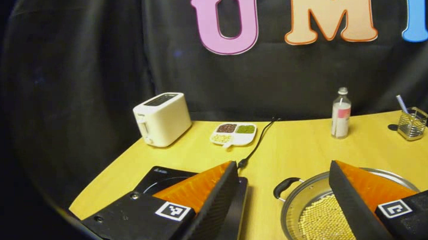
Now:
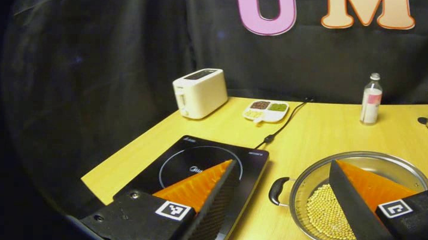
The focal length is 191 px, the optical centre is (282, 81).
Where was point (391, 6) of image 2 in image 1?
[355, 18]
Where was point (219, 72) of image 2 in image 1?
[181, 96]
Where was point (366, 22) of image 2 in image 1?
[329, 36]
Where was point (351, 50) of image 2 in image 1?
[315, 65]
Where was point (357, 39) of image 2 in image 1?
[321, 54]
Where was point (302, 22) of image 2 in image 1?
[265, 40]
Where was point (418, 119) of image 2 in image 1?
[389, 126]
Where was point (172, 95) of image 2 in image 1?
[133, 123]
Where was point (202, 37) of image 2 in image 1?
[160, 57]
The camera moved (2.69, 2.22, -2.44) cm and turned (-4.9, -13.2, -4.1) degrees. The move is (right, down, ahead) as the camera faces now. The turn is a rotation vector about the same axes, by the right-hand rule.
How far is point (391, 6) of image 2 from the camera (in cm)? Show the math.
Match in image 1: (355, 18)
Lens distortion: too large to triangulate
Depth ≈ 54.3 cm
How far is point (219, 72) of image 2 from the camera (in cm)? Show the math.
Match in image 1: (181, 96)
Lens distortion: too large to triangulate
Depth ≈ 75.2 cm
